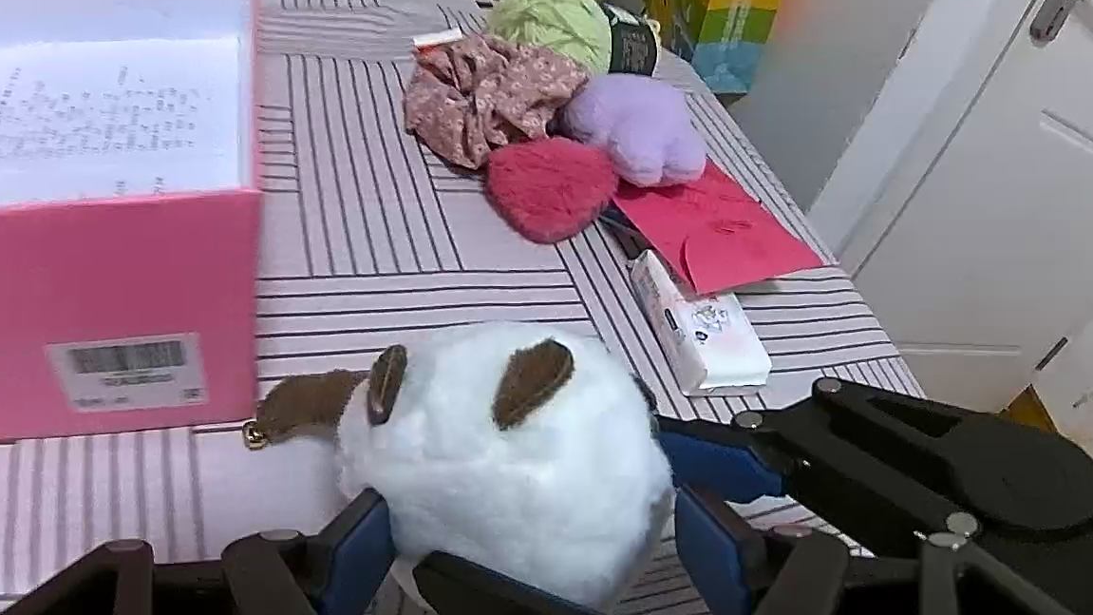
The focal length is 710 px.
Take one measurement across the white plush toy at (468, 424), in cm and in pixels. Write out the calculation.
Actual span ≈ 5.4 cm
Opposite edges: (437, 551), (494, 324)
Span in the image = √((494 − 437)² + (551 − 324)²) = 234 px
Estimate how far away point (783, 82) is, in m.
0.860
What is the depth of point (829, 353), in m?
0.384
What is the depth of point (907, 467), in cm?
15.8
